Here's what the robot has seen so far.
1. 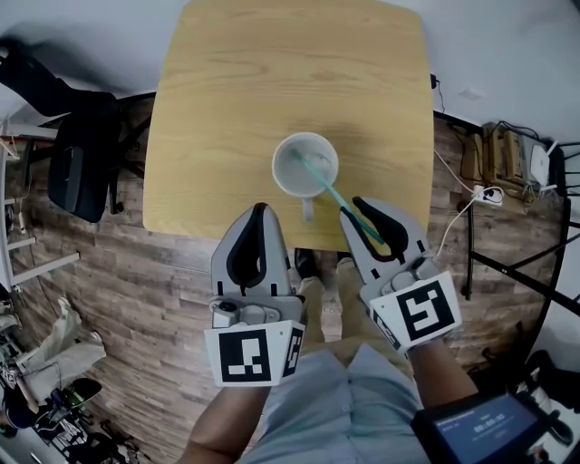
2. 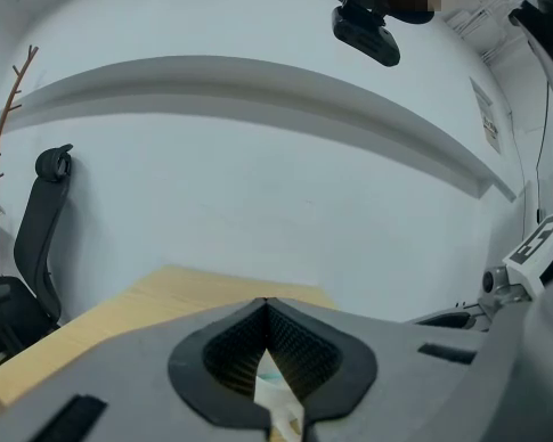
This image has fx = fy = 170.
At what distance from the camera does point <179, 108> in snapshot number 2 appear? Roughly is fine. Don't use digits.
five hundred fifty-eight millimetres
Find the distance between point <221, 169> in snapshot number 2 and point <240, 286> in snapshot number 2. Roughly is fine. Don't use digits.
four hundred twenty-five millimetres
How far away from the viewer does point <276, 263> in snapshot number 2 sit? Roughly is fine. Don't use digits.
six hundred fifty millimetres
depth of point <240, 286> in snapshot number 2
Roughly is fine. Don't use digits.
five hundred forty-eight millimetres
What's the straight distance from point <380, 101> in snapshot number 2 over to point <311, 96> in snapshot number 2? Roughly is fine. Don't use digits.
two hundred seventy-five millimetres
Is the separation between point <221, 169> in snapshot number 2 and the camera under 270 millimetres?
no
